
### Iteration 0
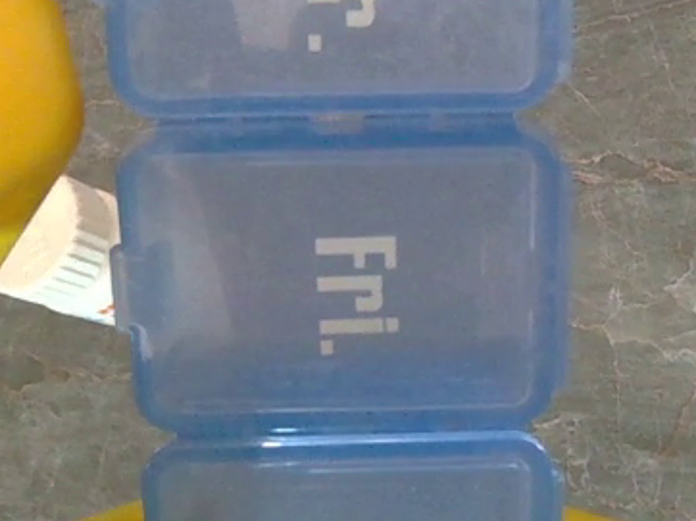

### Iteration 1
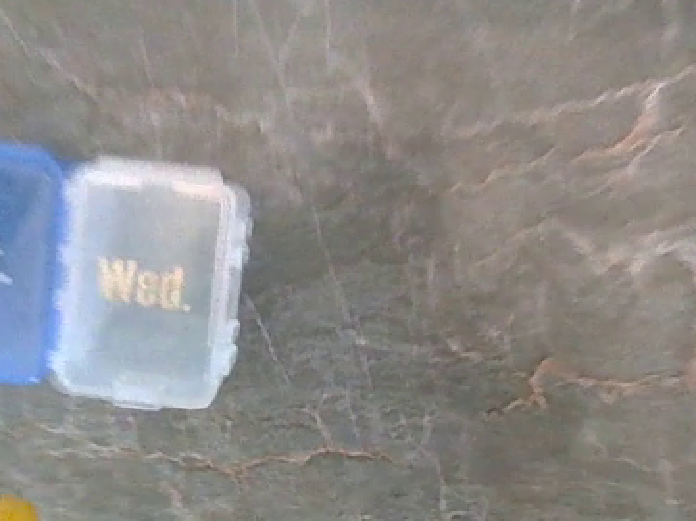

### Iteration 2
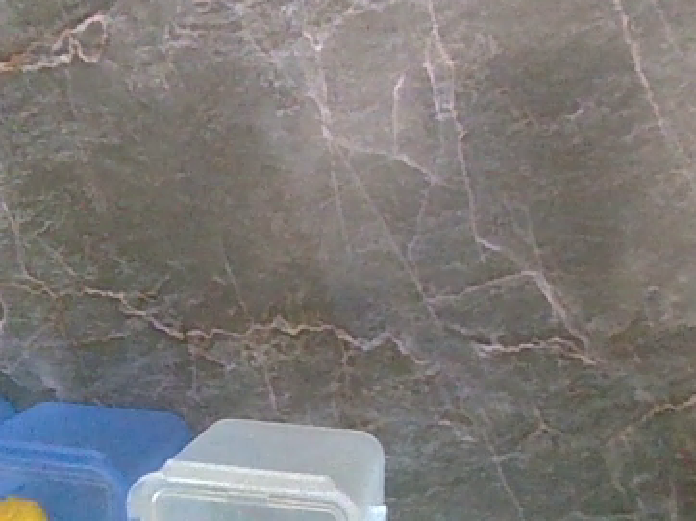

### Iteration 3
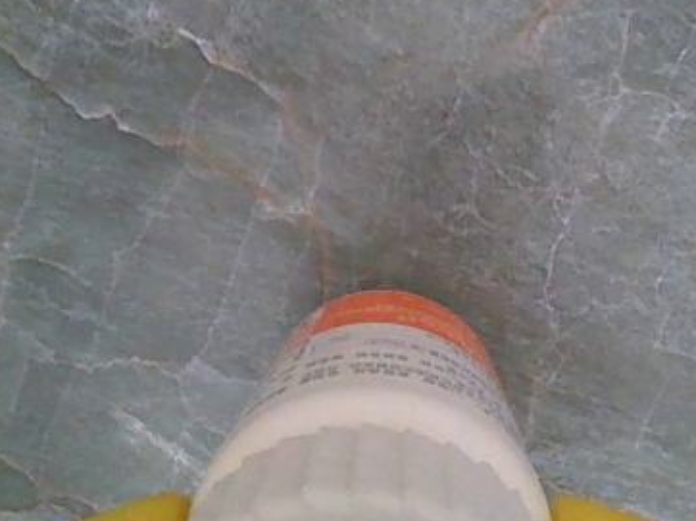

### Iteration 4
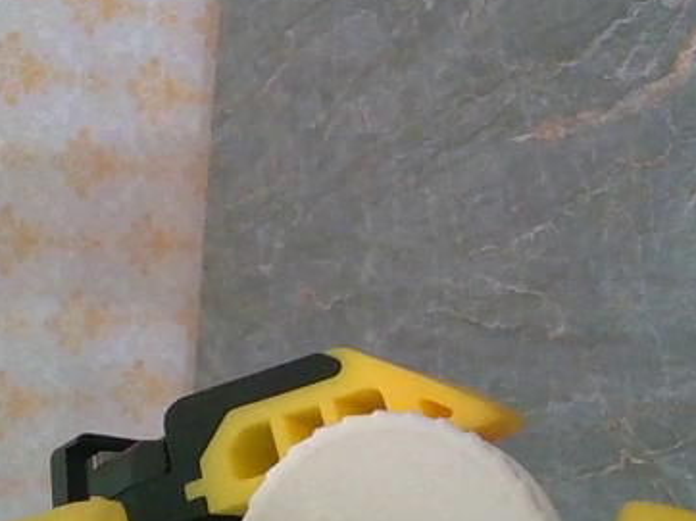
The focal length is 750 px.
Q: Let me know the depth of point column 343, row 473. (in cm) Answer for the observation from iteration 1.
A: 15 centimetres
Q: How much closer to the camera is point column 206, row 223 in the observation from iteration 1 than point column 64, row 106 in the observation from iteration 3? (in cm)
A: 2 centimetres
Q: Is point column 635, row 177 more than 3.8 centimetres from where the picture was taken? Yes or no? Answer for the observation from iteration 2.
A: yes
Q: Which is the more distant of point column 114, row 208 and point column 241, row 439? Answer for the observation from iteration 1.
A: point column 241, row 439
